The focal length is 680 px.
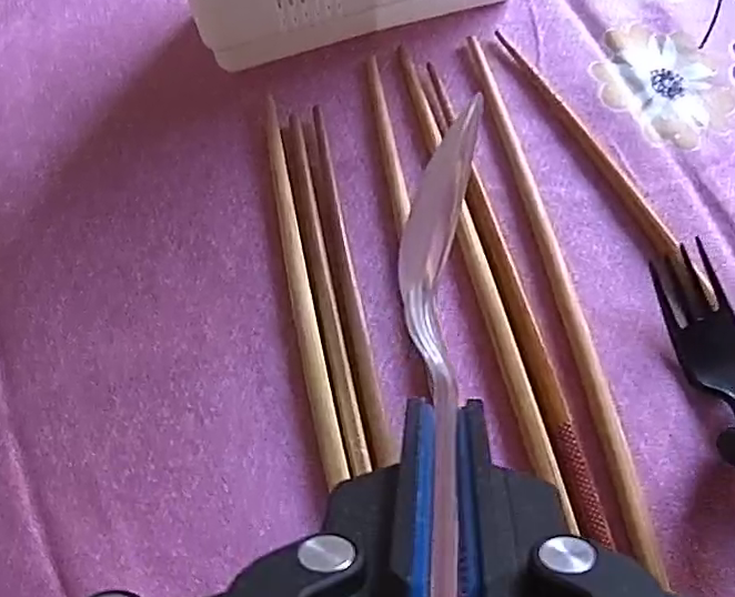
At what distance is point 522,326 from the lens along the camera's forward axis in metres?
0.222

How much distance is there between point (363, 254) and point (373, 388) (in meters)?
0.048

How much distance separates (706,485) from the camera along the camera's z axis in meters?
0.205

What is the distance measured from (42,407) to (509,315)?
0.551ft

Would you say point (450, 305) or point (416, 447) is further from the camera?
point (450, 305)

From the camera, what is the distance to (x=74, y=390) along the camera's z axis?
22.5cm

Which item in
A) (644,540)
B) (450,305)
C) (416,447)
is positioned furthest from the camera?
(450,305)

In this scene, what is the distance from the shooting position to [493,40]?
10.49 inches

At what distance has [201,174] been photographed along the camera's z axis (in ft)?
0.820

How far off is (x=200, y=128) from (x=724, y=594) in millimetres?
257

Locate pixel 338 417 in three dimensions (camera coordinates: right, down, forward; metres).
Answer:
(-0.010, 0.038, 0.218)

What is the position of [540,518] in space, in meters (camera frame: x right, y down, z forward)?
(0.023, 0.030, 0.088)

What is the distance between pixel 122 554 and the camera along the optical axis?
207 millimetres

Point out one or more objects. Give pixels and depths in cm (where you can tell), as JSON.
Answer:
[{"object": "pink floral table", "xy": [3, 215], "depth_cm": 24.9}, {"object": "clear plastic spoon", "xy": [436, 236]}, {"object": "black fork", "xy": [692, 326], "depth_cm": 22.0}]

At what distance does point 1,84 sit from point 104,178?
85mm

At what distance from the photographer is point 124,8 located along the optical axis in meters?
0.281

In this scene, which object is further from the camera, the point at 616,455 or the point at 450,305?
the point at 450,305

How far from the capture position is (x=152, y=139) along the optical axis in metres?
0.256
